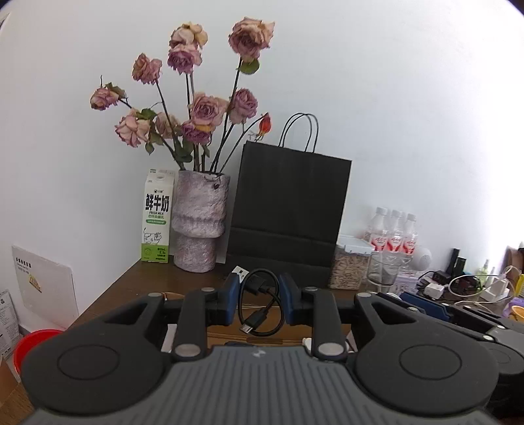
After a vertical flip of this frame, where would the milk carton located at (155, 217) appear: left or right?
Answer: left
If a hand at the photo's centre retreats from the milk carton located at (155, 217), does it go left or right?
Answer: right
